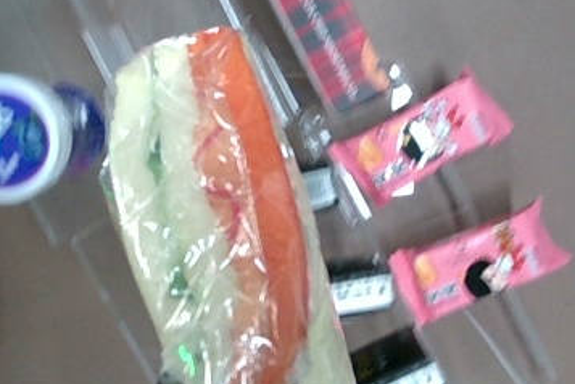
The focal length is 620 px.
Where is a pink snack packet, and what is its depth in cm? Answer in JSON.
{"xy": [488, 258], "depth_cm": 44.9}
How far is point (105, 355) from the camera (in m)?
0.523
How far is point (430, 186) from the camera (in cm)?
51.1
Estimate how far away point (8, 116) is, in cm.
27.2
